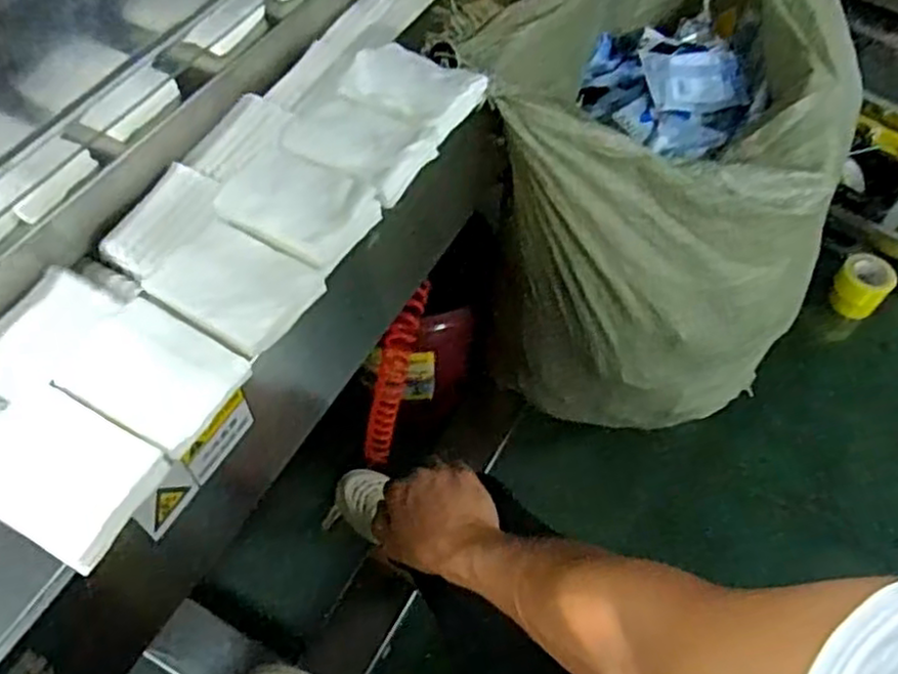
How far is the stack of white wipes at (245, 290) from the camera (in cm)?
47.5
